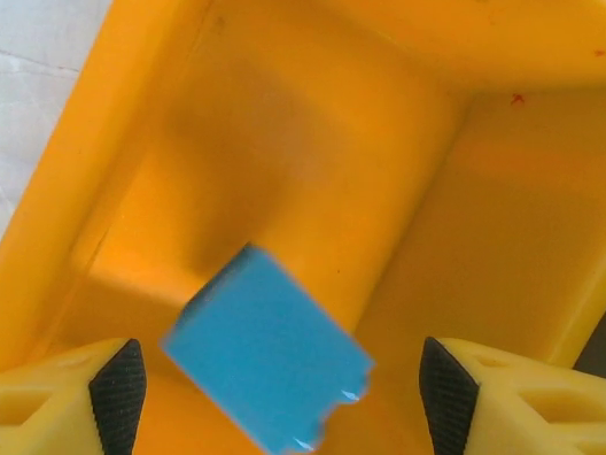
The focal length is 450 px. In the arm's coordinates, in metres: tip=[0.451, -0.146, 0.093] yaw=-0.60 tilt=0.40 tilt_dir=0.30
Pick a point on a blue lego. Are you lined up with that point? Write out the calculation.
Blue lego: at (251, 339)
Spot straight below the gripper: (263, 326)
Error right in the picture ≈ -0.003 m
Error up in the picture ≈ -0.003 m
Picture right, in the arm's axes = (cos(yaw), sin(yaw)) = (cos(-0.60), sin(-0.60)) = (0.825, -0.565)
Picture up, in the arm's axes = (-sin(yaw), cos(yaw)) = (0.565, 0.825)
Move = error right × picture right + error up × picture up = -0.003 × (0.825, -0.565) + (-0.003) × (0.565, 0.825) = (-0.004, -0.001) m
Goal = tip + move = (0.451, -0.146) + (-0.004, -0.001) = (0.447, -0.147) m
Length of the move = √((-0.004)² + (-0.001)²) = 0.004 m
Lined up (within 0.02 m)? 0.004 < 0.02, so yes
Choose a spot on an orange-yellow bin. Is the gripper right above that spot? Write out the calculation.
Orange-yellow bin: at (398, 101)
Spot straight below the gripper: (263, 326)
Error right in the picture ≈ 0.060 m
Error up in the picture ≈ 0.056 m
Picture right, in the arm's axes = (cos(yaw), sin(yaw)) = (cos(-0.60), sin(-0.60)) = (0.825, -0.565)
Picture up, in the arm's axes = (-sin(yaw), cos(yaw)) = (0.565, 0.825)
Move = error right × picture right + error up × picture up = 0.060 × (0.825, -0.565) + 0.056 × (0.565, 0.825) = (0.081, 0.012) m
Goal = tip + move = (0.451, -0.146) + (0.081, 0.012) = (0.532, -0.134) m
Length of the move = √(0.081² + 0.012²) = 0.082 m
Lined up (within 0.02 m)? 0.082 ≥ 0.02, so no
